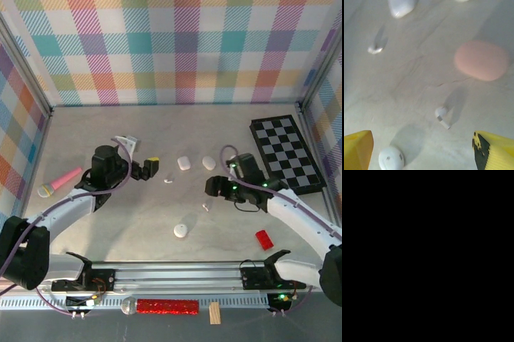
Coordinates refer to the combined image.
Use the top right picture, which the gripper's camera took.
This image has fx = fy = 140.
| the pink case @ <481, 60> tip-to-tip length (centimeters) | 5.9 |
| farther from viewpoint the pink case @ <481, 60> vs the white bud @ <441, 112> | white bud |
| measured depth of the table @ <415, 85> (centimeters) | 22.9 |
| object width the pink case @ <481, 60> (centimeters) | 4.2 |
